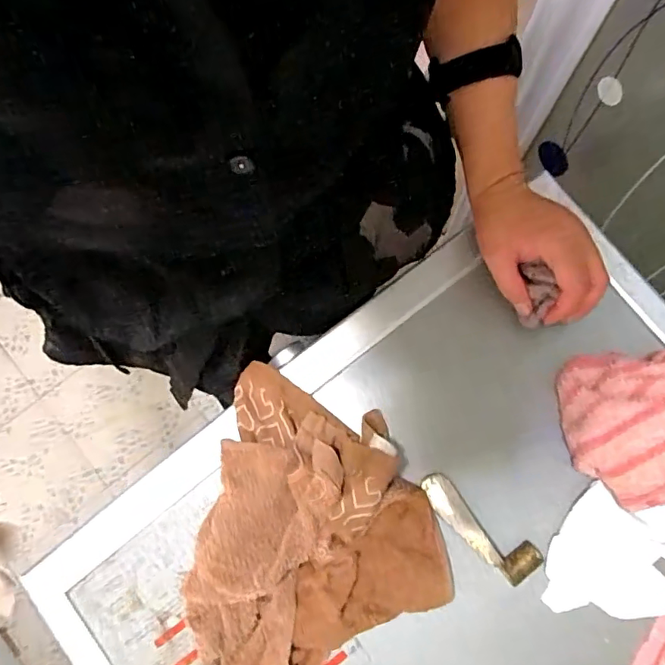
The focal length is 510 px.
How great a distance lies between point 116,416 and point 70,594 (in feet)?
3.265

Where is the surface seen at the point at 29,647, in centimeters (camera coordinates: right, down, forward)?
(-73.7, 77.3, 124.0)

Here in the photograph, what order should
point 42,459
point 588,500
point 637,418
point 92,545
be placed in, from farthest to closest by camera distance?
1. point 42,459
2. point 92,545
3. point 588,500
4. point 637,418

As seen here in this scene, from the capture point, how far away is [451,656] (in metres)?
0.397

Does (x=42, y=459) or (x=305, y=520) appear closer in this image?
(x=305, y=520)

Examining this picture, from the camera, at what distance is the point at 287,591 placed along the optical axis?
0.386 meters

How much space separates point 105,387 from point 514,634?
1.242 metres

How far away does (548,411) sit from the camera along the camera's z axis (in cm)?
43.3

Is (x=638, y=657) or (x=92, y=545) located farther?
(x=92, y=545)

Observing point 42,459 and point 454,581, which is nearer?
point 454,581

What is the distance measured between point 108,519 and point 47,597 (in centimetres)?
7.9

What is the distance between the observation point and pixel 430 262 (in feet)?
1.502

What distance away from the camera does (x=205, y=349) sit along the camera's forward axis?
1.450ft

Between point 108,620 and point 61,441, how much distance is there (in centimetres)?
104.2

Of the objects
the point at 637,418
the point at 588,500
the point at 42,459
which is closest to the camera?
the point at 637,418

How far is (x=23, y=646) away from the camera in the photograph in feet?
4.056

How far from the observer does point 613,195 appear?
672mm

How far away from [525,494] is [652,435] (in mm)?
124

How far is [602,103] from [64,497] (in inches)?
54.73

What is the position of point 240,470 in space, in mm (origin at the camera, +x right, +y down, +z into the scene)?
(-73, 113, 407)

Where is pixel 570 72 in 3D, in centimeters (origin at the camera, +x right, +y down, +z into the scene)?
(29.4, -31.6, 62.5)

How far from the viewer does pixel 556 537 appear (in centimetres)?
39.3

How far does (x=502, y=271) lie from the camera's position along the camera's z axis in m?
0.414
